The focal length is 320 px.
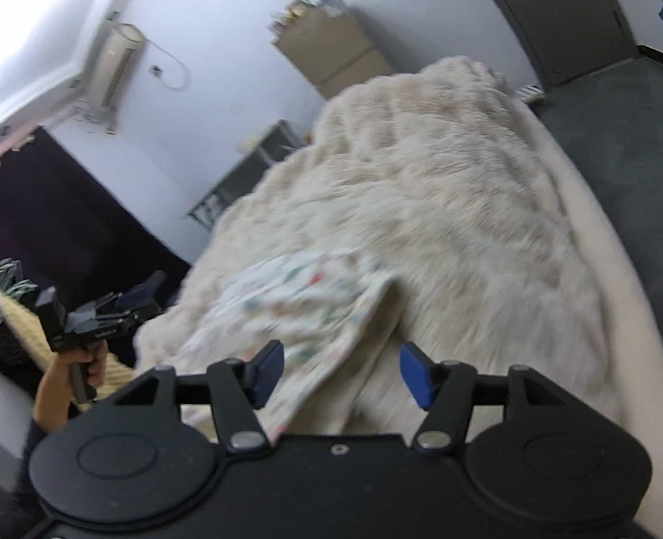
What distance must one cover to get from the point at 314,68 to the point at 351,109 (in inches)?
38.87

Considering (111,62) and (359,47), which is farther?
(111,62)

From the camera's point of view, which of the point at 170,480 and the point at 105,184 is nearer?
the point at 170,480

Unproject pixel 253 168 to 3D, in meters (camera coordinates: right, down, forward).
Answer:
(-0.518, -0.671, 1.996)

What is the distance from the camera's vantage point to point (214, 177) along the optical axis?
247.7 cm

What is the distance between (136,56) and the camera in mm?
1862

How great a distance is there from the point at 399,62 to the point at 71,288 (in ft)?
7.781

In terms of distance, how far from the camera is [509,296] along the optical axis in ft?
0.615

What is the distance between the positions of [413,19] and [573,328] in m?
1.827

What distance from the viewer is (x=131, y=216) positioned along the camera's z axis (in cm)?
216.8

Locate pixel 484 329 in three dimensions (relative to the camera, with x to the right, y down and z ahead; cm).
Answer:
(9.5, 3.7, 17.9)

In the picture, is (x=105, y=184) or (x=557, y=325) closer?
(x=557, y=325)

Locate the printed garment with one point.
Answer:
(295,310)

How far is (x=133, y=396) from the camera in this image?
72mm

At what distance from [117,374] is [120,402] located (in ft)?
5.576

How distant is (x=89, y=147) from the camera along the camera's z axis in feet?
7.113

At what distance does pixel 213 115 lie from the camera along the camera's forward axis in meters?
2.103

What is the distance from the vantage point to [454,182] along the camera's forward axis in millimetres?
308
